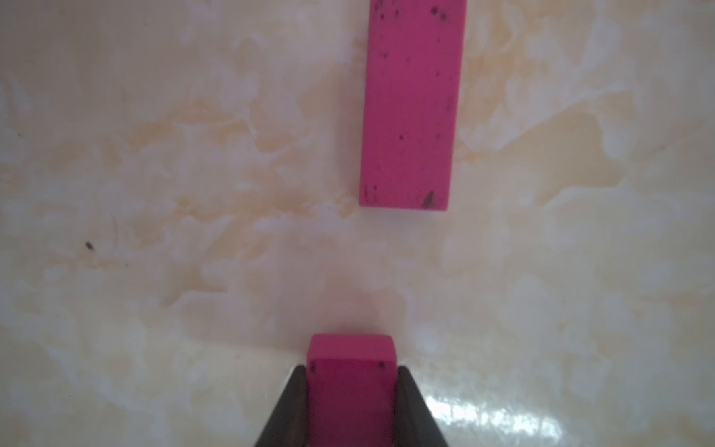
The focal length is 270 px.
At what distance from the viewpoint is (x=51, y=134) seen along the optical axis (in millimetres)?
101

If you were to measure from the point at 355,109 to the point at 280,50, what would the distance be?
3.3 cm

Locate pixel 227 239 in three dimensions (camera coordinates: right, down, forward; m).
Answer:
(-0.050, 0.006, 0.103)

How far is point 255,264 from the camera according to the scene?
4.07 inches

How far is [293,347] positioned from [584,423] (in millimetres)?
116

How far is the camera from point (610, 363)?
103 mm

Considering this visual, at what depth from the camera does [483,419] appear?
10.7cm

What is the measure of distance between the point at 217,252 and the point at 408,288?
0.074m

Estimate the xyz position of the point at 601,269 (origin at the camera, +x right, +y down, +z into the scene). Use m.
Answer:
(0.088, 0.016, 0.100)

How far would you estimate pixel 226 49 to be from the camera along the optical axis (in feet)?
0.316

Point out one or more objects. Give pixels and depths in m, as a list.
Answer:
- magenta block (350,404): 0.079 m

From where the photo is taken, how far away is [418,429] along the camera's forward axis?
0.066 metres

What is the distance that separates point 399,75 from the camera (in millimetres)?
83

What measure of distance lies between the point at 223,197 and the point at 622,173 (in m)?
0.143

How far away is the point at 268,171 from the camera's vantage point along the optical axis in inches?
3.93

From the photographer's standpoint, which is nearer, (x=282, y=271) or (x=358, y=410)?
(x=358, y=410)

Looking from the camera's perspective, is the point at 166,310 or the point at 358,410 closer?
the point at 358,410
